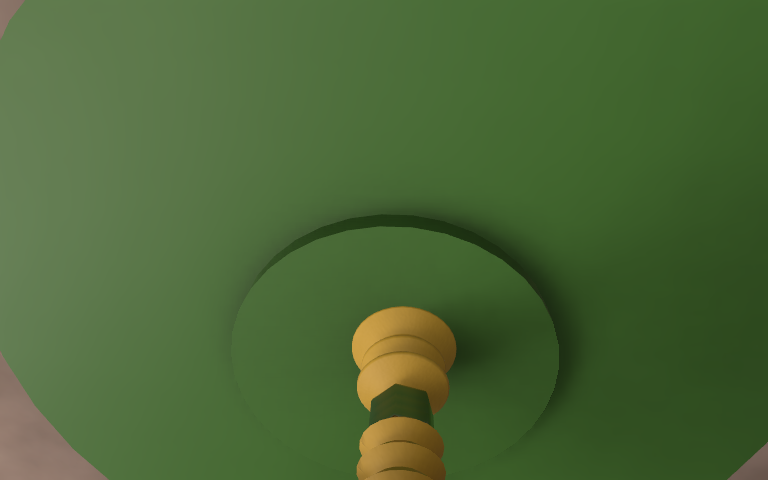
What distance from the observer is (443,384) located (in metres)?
0.109

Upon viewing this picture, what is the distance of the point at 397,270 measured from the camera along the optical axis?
0.113m

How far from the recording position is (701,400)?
0.446ft

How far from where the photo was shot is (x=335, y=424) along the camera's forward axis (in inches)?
5.35

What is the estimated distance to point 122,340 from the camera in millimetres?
135

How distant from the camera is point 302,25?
97 mm

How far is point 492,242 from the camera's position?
0.377 feet

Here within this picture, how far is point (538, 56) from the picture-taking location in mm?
97

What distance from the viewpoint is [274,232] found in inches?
4.59

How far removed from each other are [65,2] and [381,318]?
0.090 m

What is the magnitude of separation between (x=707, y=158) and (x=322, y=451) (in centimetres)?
11.8

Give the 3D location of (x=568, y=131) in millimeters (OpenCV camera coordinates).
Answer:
(37, -22, 103)

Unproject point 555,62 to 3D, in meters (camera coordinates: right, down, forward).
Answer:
(0.033, -0.034, 0.098)

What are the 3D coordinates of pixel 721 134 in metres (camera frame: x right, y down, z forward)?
(0.068, -0.021, 0.103)

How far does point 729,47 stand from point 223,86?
0.320 ft

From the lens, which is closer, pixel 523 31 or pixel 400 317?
pixel 523 31

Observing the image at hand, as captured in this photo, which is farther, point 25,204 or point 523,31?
point 25,204

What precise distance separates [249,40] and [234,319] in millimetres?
67

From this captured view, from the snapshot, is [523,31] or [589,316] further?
[589,316]

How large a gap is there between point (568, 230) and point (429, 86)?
0.144 ft
